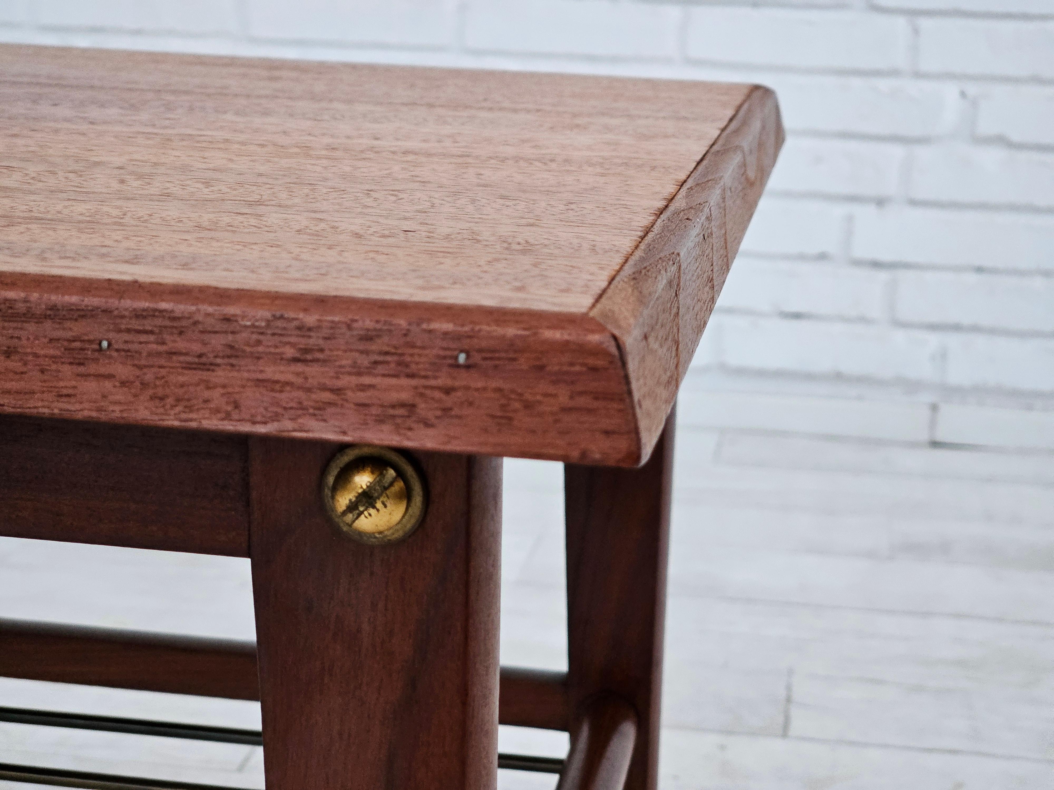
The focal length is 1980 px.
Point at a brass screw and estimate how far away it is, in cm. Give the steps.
Pixel: (373, 494)
Opposite edges: (329, 464), (418, 524)
Size in the image = sqrt((418 - 329)^2 + (524 - 464)^2) = 107 px
Physical size ≈ 1.8 cm
Distance = focal length * physical size / size in the image = 1980 * 1.8 / 107 = 33.3 cm
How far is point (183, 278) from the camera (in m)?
0.32
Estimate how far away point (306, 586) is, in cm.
34.4
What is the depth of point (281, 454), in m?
0.34
